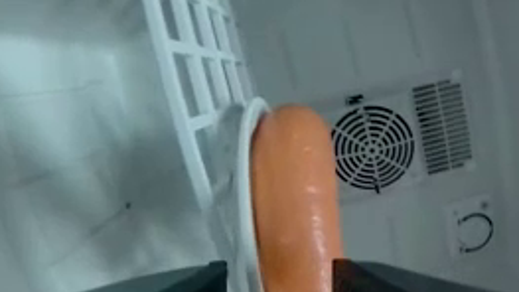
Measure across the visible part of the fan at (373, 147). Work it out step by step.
True size ≈ 8.5 cm
Edge pixels: (373, 105), (373, 192)
Size in the image = 192 - 105 = 87 px
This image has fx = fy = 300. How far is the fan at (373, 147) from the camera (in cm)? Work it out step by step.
Distance from the camera = focal length × true size / size in the image = 300 × 8.5 / 87 = 29.3 cm
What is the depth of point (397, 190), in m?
0.278
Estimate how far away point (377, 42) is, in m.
0.264
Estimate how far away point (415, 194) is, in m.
0.276
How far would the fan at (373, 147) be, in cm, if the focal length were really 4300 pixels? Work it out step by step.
Distance from the camera = focal length × true size / size in the image = 4300 × 8.5 / 87 = 420.1 cm
